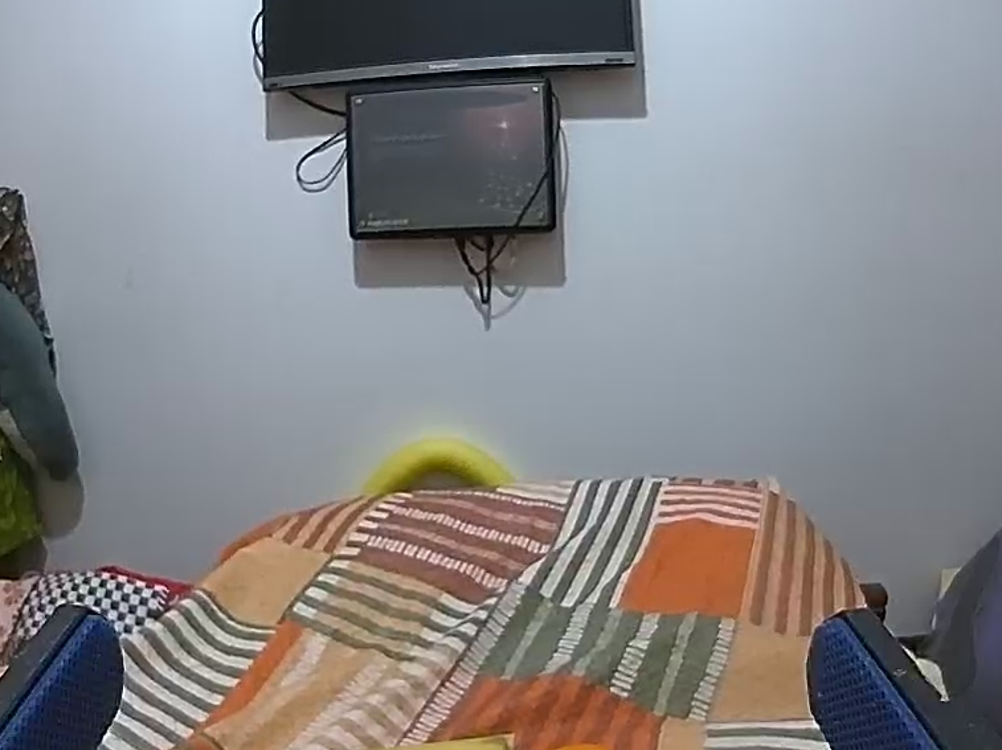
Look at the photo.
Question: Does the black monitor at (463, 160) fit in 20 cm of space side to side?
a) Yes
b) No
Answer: b

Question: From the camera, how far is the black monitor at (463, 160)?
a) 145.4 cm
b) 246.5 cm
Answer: a

